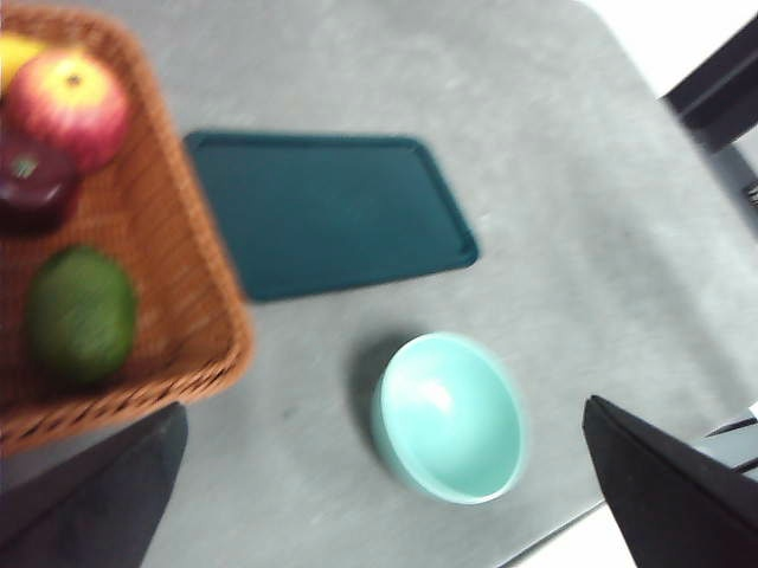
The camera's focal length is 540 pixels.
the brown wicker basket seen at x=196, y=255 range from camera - 0.34 m
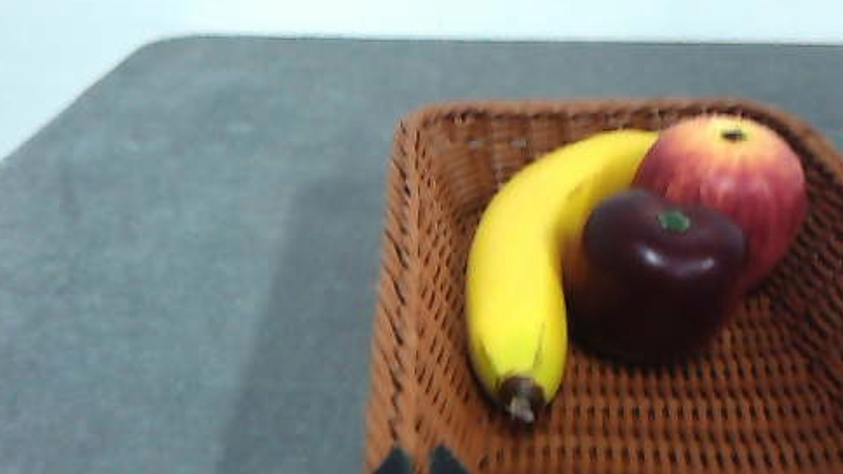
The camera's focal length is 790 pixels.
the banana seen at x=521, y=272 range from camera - 0.29 m
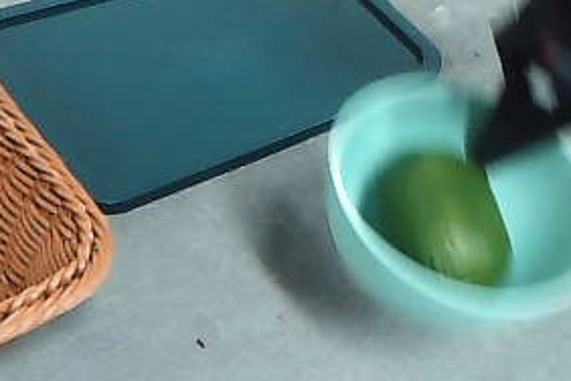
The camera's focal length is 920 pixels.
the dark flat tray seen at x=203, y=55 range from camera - 0.55 m
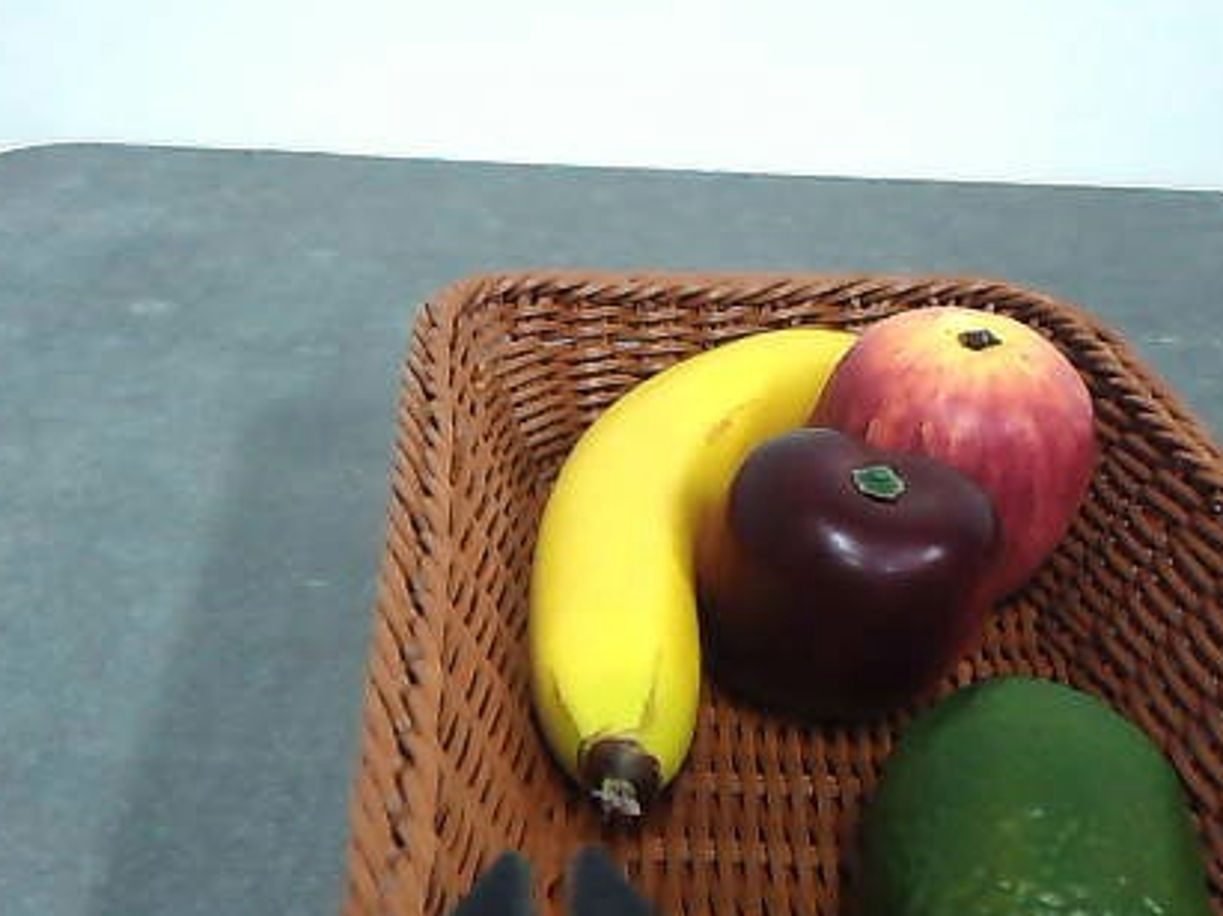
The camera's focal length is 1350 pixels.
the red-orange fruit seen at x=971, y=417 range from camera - 0.31 m
